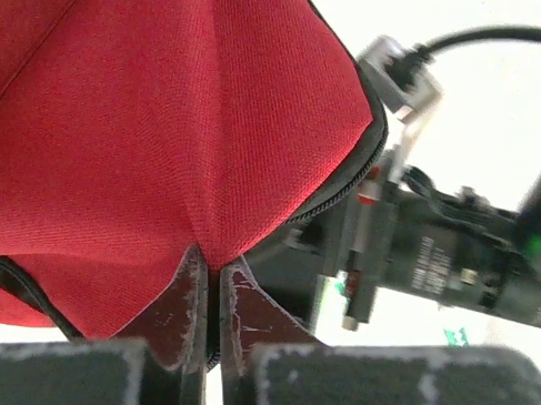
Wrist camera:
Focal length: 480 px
The spot at pixel (x=457, y=124) vs the spot at pixel (x=269, y=210), which is nearer the lens? the spot at pixel (x=269, y=210)
The spot at pixel (x=163, y=386) vs the spot at pixel (x=314, y=261), which is nearer the lens? the spot at pixel (x=163, y=386)
The spot at pixel (x=303, y=78) vs the spot at pixel (x=529, y=251), which is nearer the lens? the spot at pixel (x=303, y=78)
What's the camera depth reading for the spot at pixel (x=508, y=176)? Round it. 0.57 m
If you measured straight from the spot at pixel (x=457, y=124) to the spot at pixel (x=269, y=210) with a ruler, what would you get? Round it. 0.44 m
What distance separates the spot at pixel (x=508, y=176) from the spot at pixel (x=314, y=261)? Round it. 0.41 m
